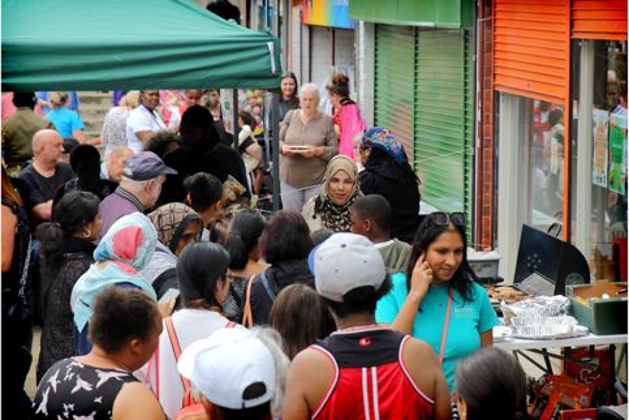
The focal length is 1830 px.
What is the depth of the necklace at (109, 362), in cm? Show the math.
Edge pixels: (84, 356), (132, 371)
True size: about 18.1 cm
Size in pixels = sqrt((132 - 84)^2 + (371 - 356)^2) = 50 px
Depth = focal length * true size / size in pixels = 1830 * 18.1 / 50 = 662.5 cm
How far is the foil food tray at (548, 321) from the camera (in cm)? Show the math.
Edge pixels: (511, 321), (576, 320)
True size: about 37.4 cm
Size in pixels = sqrt((576 - 511)^2 + (321 - 320)^2) = 65 px
Depth = focal length * true size / size in pixels = 1830 * 37.4 / 65 = 1053.0 cm
